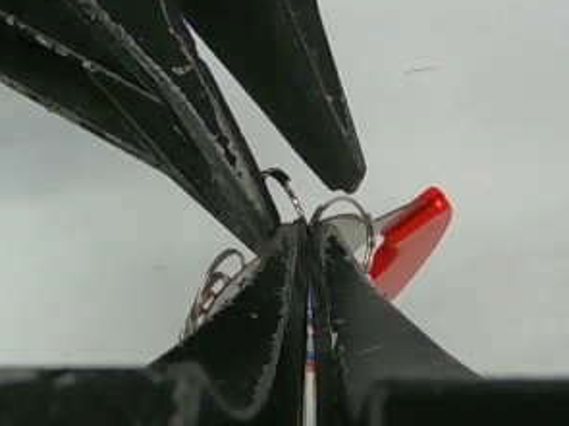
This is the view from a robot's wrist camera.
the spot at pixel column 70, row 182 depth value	45.6 centimeters.
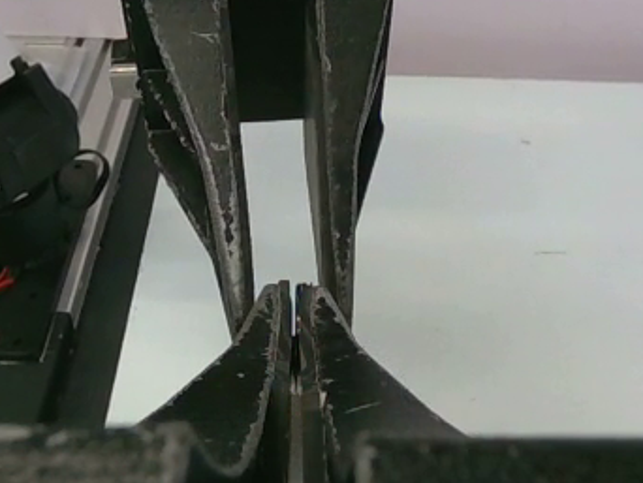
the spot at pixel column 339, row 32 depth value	16.1 centimeters.
